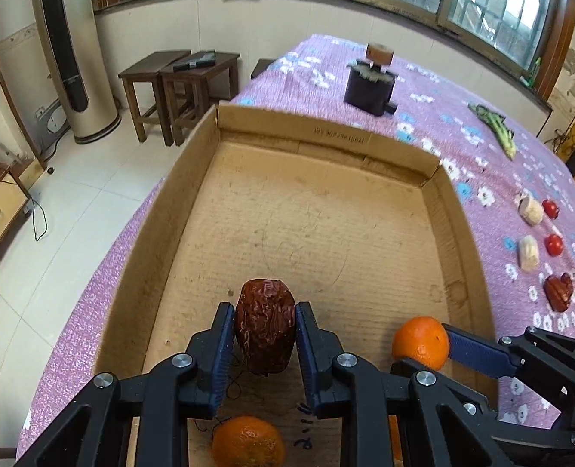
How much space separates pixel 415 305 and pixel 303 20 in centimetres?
132.0

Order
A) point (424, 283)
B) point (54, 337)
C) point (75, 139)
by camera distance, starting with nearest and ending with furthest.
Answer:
point (424, 283), point (54, 337), point (75, 139)

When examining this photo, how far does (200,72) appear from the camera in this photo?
0.974m

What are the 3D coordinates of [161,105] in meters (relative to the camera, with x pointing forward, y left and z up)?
(1.128, 0.625, 0.661)

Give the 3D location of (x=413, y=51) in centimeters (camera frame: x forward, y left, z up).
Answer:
(93.3, -61.4, 85.4)

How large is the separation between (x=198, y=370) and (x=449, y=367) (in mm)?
160

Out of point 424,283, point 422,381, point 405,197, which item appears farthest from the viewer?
point 405,197

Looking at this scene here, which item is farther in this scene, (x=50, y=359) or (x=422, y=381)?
(x=50, y=359)

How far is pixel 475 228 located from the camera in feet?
0.717

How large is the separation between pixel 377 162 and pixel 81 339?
10.25 inches

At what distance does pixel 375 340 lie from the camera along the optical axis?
5.52 inches

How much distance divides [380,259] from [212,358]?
132 millimetres

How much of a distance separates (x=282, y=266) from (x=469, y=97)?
667mm

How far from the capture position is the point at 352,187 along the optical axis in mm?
209

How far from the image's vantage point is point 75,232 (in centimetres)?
95.7

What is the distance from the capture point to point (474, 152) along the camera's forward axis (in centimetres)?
30.8

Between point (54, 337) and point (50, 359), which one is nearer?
point (50, 359)

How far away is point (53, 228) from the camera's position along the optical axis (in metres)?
0.946

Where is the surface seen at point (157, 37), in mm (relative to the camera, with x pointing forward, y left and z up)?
(1101, 727, 1168)

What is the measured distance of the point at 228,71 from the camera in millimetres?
1232

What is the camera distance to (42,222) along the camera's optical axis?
3.114 feet

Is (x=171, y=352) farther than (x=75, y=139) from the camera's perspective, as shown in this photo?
No

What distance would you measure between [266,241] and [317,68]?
345 millimetres
